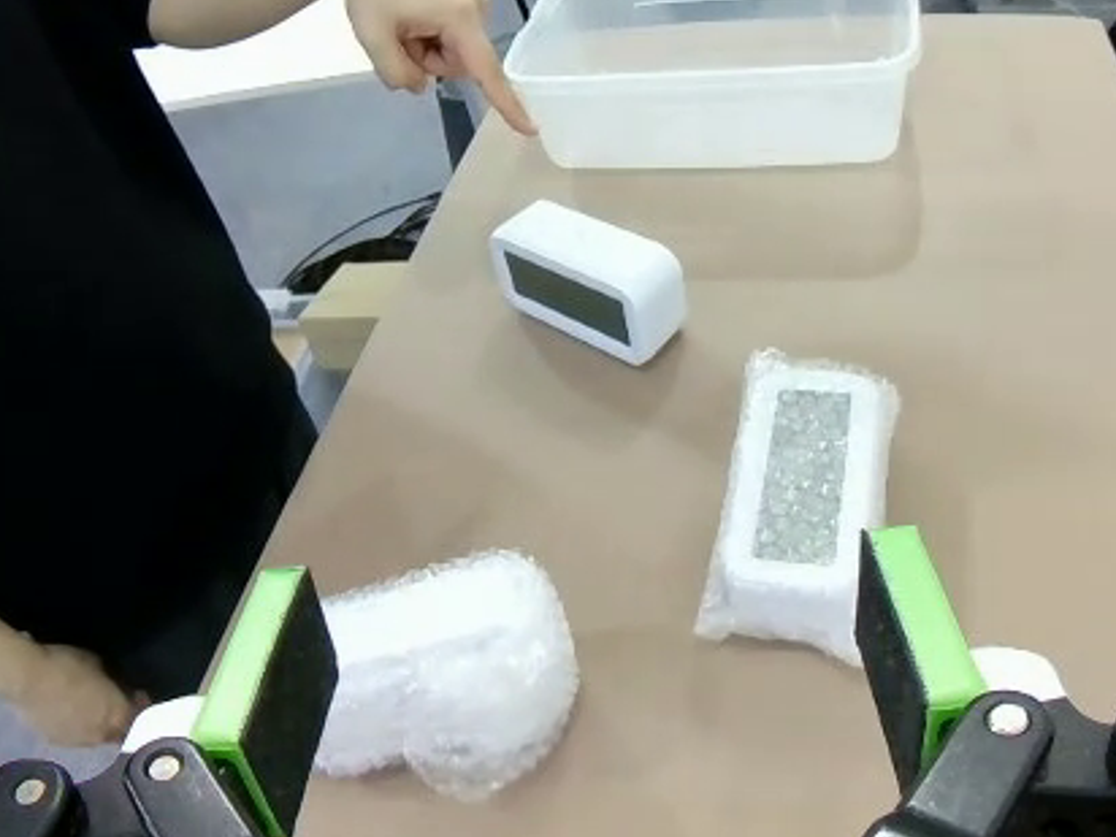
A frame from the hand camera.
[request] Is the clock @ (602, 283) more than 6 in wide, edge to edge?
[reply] no
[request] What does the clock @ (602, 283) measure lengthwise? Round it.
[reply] ~14 cm
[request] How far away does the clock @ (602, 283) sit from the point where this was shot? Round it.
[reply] ~61 cm
